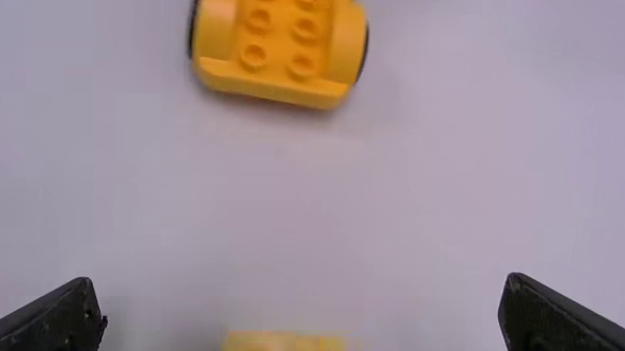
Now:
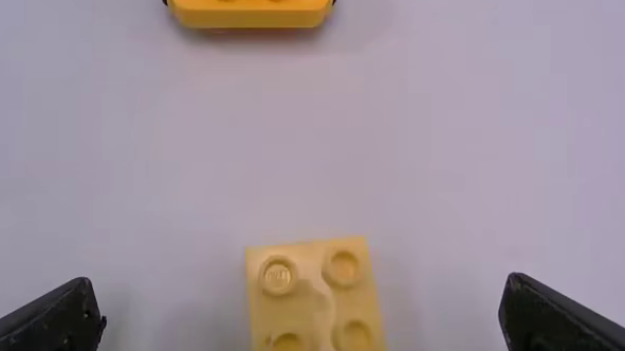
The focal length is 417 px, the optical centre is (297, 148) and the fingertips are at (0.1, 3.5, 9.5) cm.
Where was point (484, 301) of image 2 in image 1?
out of view
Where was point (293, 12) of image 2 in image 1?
[312, 94]
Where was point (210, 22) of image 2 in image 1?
[232, 88]
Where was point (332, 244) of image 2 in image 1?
[310, 347]
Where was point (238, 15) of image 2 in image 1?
[260, 87]
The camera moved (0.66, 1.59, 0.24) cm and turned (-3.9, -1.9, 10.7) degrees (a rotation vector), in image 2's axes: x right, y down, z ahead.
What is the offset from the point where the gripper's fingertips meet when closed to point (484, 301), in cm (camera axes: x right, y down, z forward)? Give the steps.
In image 1: out of view, so can't triangulate
Estimated depth ≈ 12.4 cm
Right of the camera = (x − centre x) × depth ÷ focal length = (484 − 297) × 12.4 ÷ 417 = 5.6 cm
Down from the camera = (y − centre y) × depth ÷ focal length = (301 − 148) × 12.4 ÷ 417 = 4.5 cm
Offset = (right, down, depth) − fingertips = (5.6, 4.5, 12.4) − (0.1, 3.5, 9.5) = (5.5, 1.0, 2.9) cm
Would closing now pinch that exact spot? no
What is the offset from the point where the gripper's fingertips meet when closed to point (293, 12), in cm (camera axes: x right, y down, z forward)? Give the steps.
In image 1: (312, 94)
Lens distortion: small
Corrected for the turn = (312, 94) rotated by (3.9, 1.9, -10.7) degrees = (313, 62)
Parallax in y = 62 − 12 = 50 px
Pixels from centre = 62 − 148 = -86 px
Depth = (focal length × move down − pixels from centre × move ahead) ÷ parallax = (417 × 1.59 − (-86) × 0.24) ÷ 50 = (663.03 − (-20.64)) ÷ 50 = 683.67 ÷ 50 = 13.7 cm
Right of the camera = (x − centre x) × depth ÷ focal length = (293 − 297) × 13.7 ÷ 417 = -0.1 cm
Down from the camera = (y − centre y) × depth ÷ focal length = (12 − 148) × 13.7 ÷ 417 = -4.5 cm
Offset = (right, down, depth) − fingertips = (-0.1, -4.5, 13.7) − (0.1, 3.5, 9.5) = (-0.2, -8.0, 4.2) cm
Would closing now pinch that exact spot? no
